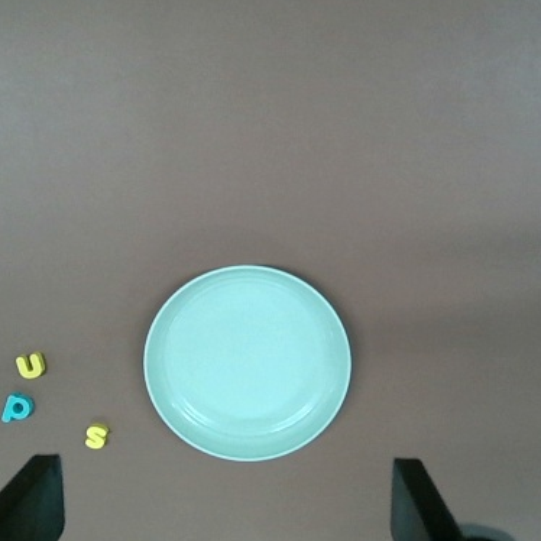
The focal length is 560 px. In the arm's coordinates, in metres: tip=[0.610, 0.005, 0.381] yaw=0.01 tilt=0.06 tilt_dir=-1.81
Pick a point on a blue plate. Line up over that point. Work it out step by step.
Blue plate: at (248, 347)
Going straight down, the gripper lands at: (259, 265)
Offset right in the picture ≈ -0.013 m
Offset up in the picture ≈ -0.085 m
Picture right, in the arm's axes = (cos(yaw), sin(yaw)) = (cos(0.01), sin(0.01)) = (1.000, 0.010)
Picture up, in the arm's axes = (-sin(yaw), cos(yaw)) = (-0.010, 1.000)
Move = offset right * picture right + offset up * picture up = -0.013 * (1.000, 0.010) + (-0.085) * (-0.010, 1.000) = (-0.012, -0.085) m
Goal = tip + move = (0.610, 0.005) + (-0.012, -0.085) = (0.598, -0.080) m
Distance to move = sqrt((-0.012)^2 + (-0.085)^2) = 0.086 m
Already lined up (within 0.02 m)? 0.086 >= 0.02, so no
